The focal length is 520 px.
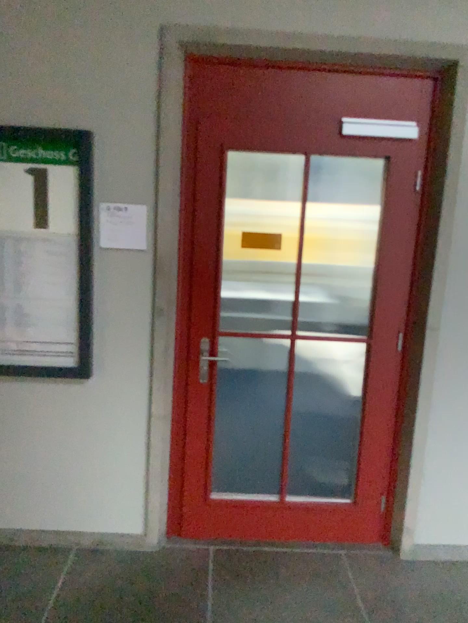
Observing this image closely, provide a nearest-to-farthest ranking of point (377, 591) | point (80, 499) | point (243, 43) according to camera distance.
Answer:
point (243, 43)
point (377, 591)
point (80, 499)

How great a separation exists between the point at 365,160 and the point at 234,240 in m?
0.72

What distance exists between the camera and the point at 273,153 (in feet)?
7.78

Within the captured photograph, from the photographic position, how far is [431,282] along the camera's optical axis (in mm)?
2436

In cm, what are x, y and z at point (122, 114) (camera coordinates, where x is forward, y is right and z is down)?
(227, -49, -84)

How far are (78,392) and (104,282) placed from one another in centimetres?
55

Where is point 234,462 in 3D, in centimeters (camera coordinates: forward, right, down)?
(262, 0, 80)

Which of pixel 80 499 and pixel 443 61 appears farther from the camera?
pixel 80 499

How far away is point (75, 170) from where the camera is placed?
227 centimetres

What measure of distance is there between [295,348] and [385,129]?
1.11 m

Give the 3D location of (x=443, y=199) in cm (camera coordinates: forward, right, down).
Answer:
(238, 97, -49)

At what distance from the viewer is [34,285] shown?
2.39m

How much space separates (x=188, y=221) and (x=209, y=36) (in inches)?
31.3

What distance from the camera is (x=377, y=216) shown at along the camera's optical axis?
243 cm

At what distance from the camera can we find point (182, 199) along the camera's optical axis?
2391mm

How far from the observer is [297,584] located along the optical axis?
93.9 inches

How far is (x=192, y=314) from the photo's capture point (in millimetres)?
2492

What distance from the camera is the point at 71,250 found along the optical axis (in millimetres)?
2359

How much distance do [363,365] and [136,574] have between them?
1.45 m

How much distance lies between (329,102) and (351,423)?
1.57 meters

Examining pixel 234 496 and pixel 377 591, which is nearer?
pixel 377 591

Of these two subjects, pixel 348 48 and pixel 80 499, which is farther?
pixel 80 499

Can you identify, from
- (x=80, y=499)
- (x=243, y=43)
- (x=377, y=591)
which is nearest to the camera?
(x=243, y=43)
